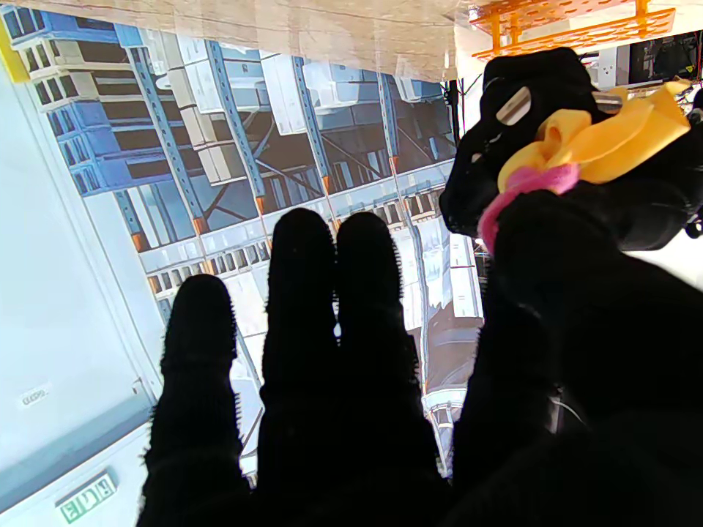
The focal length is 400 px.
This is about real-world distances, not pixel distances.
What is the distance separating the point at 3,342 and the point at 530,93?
0.441 meters

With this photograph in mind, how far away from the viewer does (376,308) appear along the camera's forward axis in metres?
0.105

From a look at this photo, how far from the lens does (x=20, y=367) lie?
362 millimetres

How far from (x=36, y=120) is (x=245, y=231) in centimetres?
23.6

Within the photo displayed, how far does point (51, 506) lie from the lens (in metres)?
0.373

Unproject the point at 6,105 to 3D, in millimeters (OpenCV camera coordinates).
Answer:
(-299, -137, 361)

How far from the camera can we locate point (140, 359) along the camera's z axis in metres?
0.435

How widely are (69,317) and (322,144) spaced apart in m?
0.432

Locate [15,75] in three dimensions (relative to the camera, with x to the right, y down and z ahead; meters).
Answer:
(-0.297, -0.166, 0.367)

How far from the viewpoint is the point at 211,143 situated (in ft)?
1.674

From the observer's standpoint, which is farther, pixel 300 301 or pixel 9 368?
pixel 9 368

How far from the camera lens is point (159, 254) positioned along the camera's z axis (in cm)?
45.4

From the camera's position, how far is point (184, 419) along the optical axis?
98 mm

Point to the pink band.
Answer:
(523, 183)

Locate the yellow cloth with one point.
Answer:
(603, 139)

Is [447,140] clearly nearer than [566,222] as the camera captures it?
No

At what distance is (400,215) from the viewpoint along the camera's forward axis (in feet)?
2.777

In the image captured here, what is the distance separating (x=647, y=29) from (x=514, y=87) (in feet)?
1.477
